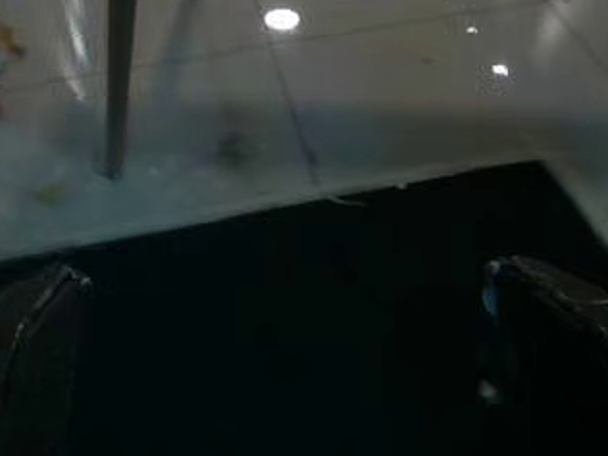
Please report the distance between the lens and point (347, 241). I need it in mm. 1103 mm
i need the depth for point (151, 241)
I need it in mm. 1112 mm
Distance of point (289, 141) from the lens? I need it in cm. 125 cm
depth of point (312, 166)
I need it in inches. 48 in
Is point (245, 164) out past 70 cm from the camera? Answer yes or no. yes
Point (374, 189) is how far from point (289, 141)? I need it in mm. 169 mm
